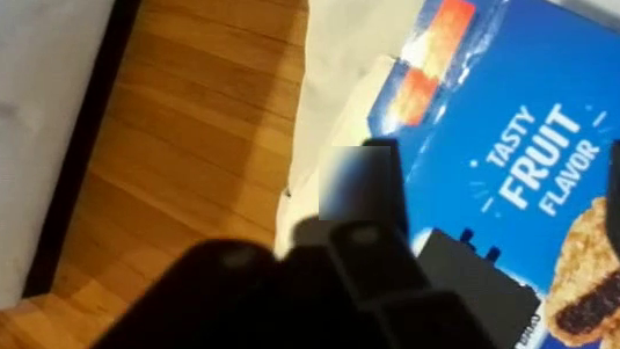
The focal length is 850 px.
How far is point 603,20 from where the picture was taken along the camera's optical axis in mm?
340

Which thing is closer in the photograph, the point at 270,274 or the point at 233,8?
the point at 270,274

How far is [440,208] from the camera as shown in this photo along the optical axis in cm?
32.4

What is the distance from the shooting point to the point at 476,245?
317 millimetres

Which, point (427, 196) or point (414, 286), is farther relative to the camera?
point (427, 196)

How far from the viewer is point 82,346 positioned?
1.808m

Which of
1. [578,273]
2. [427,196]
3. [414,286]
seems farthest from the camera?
[427,196]

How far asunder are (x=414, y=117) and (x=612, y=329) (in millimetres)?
104

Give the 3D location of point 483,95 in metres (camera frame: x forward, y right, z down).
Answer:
(0.316, 0.066, -0.030)

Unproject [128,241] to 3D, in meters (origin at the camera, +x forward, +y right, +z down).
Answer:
(1.758, -0.364, 0.132)

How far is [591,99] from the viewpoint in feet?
0.984

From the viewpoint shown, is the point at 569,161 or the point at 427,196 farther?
the point at 427,196

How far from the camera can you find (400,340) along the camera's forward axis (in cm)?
9.6

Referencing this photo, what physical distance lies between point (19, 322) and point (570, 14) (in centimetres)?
185.3

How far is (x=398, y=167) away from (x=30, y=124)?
66.29 inches

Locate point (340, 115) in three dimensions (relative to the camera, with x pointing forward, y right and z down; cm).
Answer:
(42.6, 1.5, -3.0)

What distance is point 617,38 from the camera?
298 millimetres

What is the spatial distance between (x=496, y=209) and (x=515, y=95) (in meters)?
0.043

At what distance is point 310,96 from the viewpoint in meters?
0.448

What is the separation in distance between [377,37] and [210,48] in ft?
4.245

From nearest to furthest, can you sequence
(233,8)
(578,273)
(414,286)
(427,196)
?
(414,286) → (578,273) → (427,196) → (233,8)

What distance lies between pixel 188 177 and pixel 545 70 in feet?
4.596

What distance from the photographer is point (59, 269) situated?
189.4 cm
